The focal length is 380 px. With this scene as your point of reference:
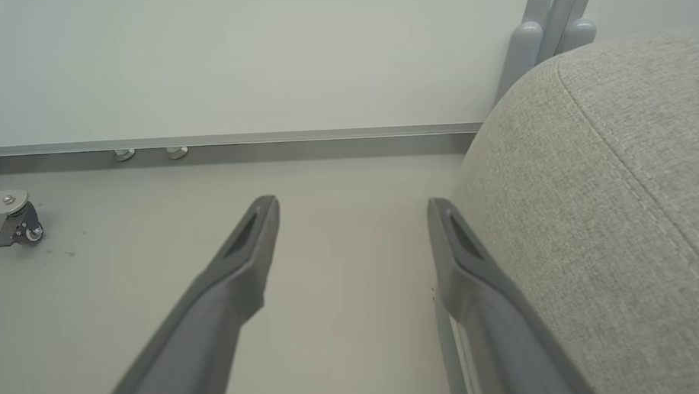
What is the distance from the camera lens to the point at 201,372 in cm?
6.5

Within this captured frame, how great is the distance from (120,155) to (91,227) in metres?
0.163

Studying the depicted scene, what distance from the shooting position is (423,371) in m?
0.425

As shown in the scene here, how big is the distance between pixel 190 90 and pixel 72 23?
0.164 metres

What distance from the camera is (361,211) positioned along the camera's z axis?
0.577 meters

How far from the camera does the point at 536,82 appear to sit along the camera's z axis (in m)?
0.247

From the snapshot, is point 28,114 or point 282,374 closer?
point 282,374

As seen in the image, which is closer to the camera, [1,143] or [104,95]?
[104,95]

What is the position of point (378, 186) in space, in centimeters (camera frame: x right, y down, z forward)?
(4.8, -1.7, 61.1)

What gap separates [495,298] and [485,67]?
1.691 ft

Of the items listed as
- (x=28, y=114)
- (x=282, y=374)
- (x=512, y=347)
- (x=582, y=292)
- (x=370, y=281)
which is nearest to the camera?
(x=512, y=347)

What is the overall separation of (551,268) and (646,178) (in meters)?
0.058

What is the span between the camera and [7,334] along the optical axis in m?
0.466

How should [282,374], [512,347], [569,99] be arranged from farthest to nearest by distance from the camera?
[282,374] → [569,99] → [512,347]

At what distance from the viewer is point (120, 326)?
1.540ft

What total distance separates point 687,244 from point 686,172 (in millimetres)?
34

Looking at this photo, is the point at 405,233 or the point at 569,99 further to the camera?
the point at 405,233

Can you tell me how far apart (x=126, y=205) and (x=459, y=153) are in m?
0.572

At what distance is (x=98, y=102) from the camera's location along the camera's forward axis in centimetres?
54.3

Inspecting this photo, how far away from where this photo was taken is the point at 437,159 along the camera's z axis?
64.7cm

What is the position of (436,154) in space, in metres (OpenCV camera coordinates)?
(0.152, -0.074, 0.655)

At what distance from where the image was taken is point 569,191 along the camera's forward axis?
7.46 inches

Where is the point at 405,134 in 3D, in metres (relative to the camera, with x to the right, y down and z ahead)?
(0.091, -0.102, 0.606)
